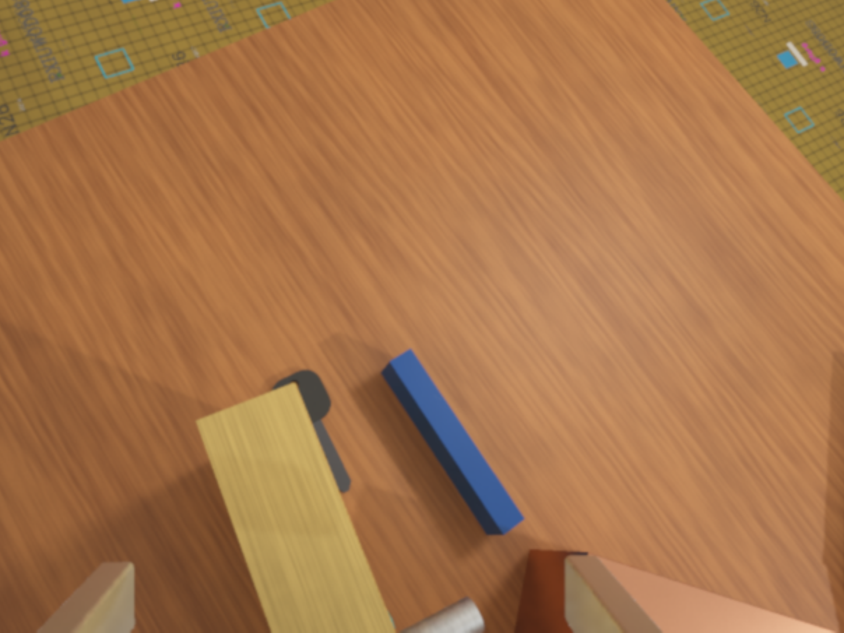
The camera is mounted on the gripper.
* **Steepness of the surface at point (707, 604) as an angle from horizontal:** 0°
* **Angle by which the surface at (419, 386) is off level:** 0°
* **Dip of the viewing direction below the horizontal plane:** 67°
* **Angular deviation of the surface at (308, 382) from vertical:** 90°
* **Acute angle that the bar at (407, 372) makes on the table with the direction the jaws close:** 57°
